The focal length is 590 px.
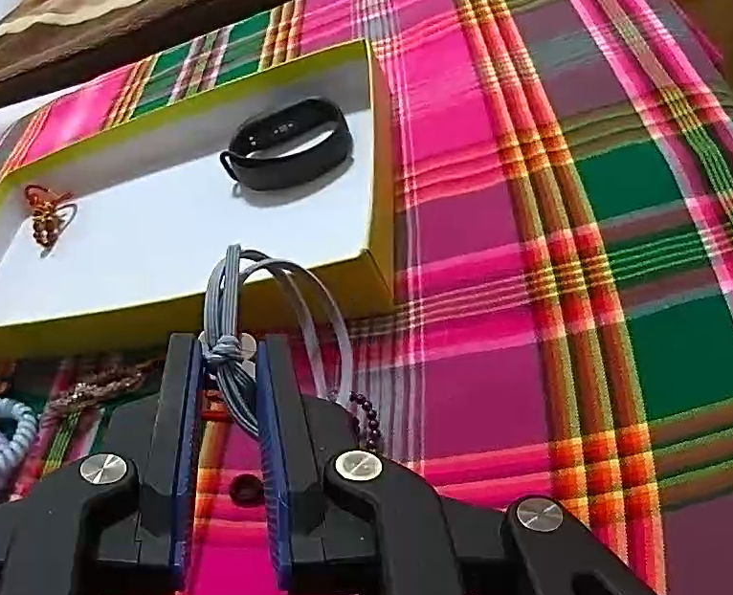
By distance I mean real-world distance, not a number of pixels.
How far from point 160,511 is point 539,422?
0.130 meters

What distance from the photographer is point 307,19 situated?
39.3cm

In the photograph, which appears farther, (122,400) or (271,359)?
(122,400)

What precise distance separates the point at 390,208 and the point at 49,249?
22.7cm

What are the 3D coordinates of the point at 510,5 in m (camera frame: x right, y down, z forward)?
(0.093, -0.164, 0.310)

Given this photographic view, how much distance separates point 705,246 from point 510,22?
0.597 ft

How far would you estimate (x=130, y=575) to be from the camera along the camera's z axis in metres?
0.068

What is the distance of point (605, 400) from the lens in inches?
6.77

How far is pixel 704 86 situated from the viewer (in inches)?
8.73

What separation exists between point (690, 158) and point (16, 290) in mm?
363

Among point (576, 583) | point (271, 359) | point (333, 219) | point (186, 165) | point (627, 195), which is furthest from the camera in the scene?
point (186, 165)

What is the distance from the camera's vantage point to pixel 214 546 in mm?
182

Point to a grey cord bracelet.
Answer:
[285, 274]

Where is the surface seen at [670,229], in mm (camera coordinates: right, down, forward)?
(112, -20, 194)

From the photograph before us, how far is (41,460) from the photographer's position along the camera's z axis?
227mm

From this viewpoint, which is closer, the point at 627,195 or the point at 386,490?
the point at 386,490

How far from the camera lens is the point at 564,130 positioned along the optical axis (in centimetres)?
24.0

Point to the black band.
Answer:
[288,143]

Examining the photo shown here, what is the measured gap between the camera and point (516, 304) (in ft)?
0.666
